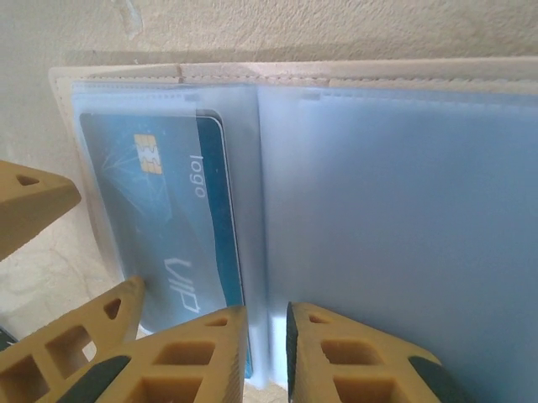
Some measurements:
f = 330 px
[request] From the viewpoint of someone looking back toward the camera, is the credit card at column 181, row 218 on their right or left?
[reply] right
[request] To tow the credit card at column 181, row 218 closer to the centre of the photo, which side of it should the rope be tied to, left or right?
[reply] right
